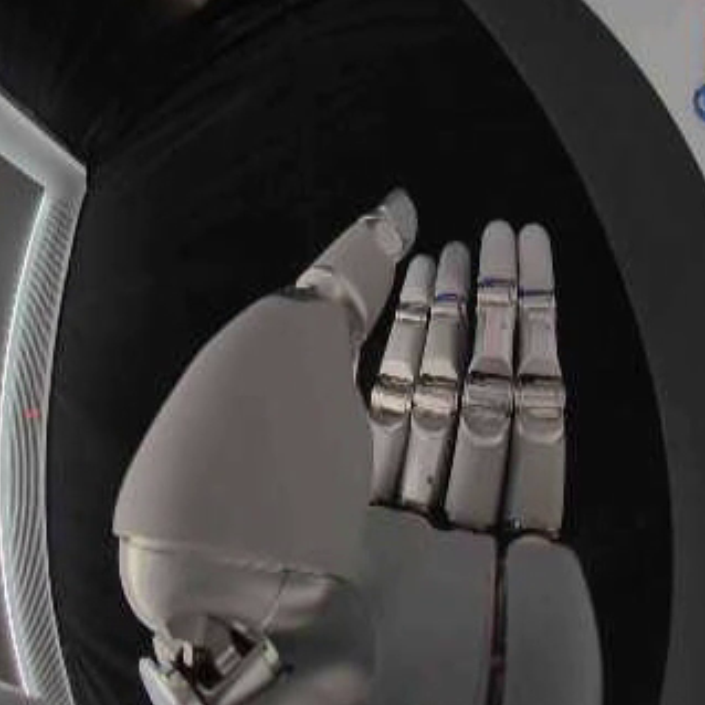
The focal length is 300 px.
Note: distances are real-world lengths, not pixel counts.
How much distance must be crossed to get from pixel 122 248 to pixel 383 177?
0.983 m

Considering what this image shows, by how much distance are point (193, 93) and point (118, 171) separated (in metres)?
0.460

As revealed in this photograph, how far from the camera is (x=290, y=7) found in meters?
0.848

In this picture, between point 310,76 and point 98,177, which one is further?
point 98,177

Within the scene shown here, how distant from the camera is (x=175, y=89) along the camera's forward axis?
3.135ft

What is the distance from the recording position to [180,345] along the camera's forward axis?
2.602 ft

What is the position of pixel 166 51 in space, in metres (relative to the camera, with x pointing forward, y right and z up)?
(0.903, -0.807, 1.048)

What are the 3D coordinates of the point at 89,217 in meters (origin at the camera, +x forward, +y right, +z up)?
(1.028, -1.232, 0.492)

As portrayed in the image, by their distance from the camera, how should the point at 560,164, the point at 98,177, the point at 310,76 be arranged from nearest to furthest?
the point at 560,164 < the point at 310,76 < the point at 98,177

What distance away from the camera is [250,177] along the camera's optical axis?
79.7 centimetres

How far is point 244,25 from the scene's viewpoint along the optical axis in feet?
2.878

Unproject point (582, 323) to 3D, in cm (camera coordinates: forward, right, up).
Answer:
(55.3, 50.3, 4.3)

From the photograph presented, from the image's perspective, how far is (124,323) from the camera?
2.861ft

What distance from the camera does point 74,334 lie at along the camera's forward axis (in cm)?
95.9

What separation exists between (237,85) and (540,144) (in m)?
0.988

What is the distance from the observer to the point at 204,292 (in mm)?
791

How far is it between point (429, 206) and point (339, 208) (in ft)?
0.730

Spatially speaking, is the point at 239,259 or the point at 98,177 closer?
the point at 239,259

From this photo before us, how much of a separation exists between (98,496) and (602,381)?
153.7 centimetres

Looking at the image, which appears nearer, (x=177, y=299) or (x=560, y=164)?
(x=560, y=164)

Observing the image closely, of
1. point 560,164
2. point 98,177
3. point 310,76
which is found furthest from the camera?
point 98,177

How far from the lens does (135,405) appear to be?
817 mm

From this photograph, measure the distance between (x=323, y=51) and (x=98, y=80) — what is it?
1.089 meters
